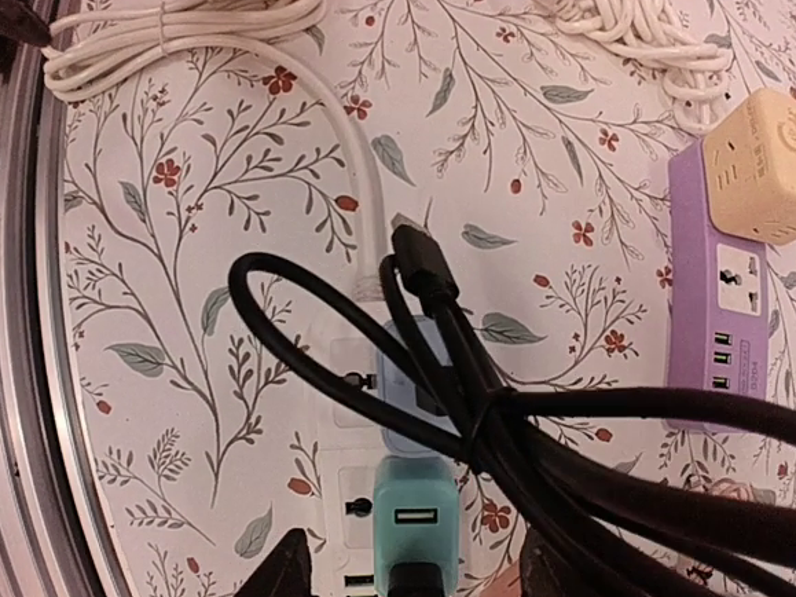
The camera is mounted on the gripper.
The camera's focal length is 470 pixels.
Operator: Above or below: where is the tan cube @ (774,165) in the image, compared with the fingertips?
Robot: Above.
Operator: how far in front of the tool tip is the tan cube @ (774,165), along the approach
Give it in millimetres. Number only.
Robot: 97
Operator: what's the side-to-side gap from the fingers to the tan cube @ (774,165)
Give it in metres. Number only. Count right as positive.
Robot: +0.153
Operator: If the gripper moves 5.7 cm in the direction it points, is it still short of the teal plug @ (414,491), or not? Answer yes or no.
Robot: No.
